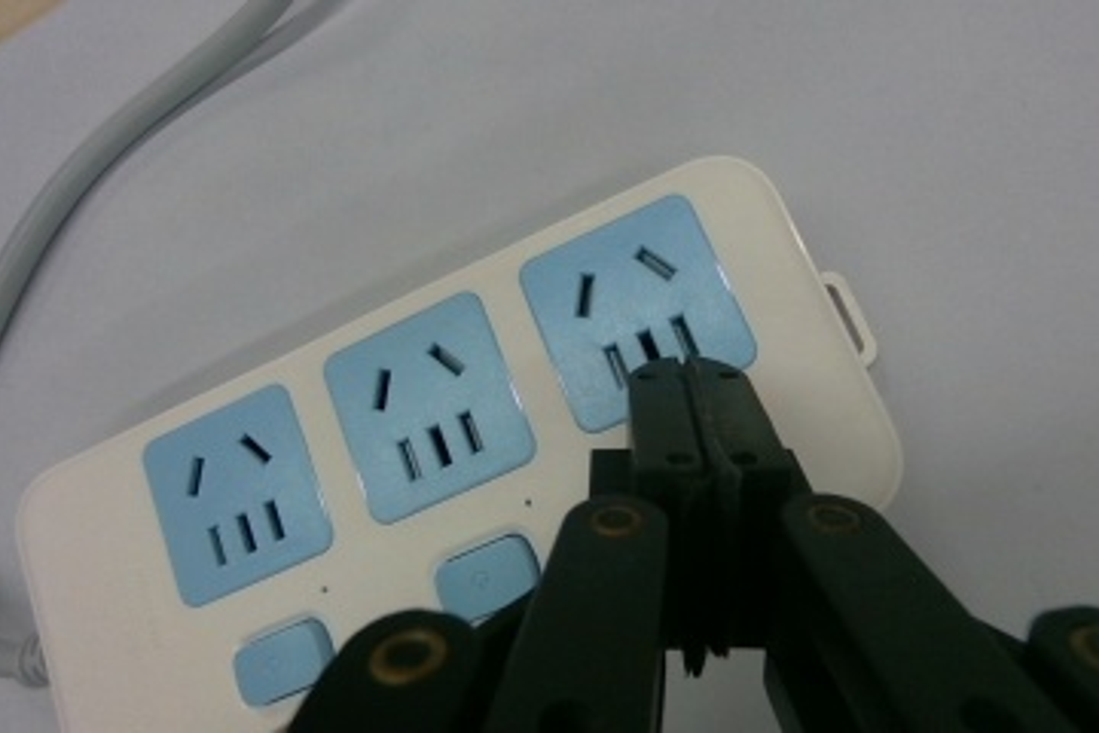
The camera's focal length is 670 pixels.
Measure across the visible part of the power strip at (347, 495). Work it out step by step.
Physical size ~ 17.5 cm
Endpoints: (36, 611), (852, 309)
Size in pixels = sqrt((852 - 36)**2 + (611 - 309)**2) = 870 px
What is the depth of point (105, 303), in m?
0.17
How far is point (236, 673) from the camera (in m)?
0.12
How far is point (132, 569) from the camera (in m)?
0.13
